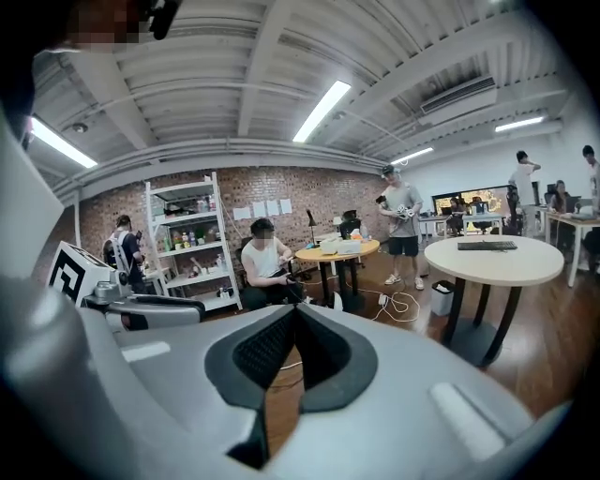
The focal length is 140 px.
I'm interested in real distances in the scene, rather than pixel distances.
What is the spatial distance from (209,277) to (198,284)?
2.152ft

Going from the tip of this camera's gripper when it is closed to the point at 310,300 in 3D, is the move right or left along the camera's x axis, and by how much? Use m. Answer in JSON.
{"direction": "right", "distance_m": 0.118}

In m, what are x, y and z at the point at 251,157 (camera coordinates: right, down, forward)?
(-0.835, -1.359, 2.292)

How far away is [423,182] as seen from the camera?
3193 mm

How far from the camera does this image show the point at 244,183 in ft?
7.50

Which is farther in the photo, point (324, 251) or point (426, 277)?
point (426, 277)

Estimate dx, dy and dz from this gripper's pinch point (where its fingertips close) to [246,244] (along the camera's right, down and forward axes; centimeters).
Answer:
(-60.9, 7.5, 149.8)

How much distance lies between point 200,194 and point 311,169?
7.286ft

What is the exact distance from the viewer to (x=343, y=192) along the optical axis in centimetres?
327.2

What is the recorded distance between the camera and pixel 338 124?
201.3cm

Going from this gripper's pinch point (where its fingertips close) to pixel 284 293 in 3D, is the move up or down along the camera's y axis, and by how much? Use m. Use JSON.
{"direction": "down", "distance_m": 0.502}

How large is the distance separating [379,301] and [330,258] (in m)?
0.90

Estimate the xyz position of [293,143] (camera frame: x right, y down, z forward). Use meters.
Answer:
(-0.073, -1.547, 2.193)

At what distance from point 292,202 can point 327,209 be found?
85.3 cm

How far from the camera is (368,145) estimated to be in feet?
9.26

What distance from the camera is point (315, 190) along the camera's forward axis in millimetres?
2919

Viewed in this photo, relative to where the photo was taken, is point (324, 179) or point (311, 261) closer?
point (311, 261)

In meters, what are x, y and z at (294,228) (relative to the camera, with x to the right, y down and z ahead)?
(-0.065, -0.100, 2.697)

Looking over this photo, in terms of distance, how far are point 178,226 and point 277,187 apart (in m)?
1.80

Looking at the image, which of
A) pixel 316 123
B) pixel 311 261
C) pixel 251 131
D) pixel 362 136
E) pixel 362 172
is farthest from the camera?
pixel 362 172

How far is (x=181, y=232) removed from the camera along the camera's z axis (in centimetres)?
181.8

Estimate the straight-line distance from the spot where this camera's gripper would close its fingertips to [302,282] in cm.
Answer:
239.1

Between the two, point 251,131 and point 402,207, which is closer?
point 402,207

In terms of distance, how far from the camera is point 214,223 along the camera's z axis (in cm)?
203.8

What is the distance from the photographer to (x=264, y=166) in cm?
244.5

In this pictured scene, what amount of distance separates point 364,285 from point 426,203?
3580 mm

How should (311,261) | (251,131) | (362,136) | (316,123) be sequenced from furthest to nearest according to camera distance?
(362,136) > (251,131) > (316,123) > (311,261)
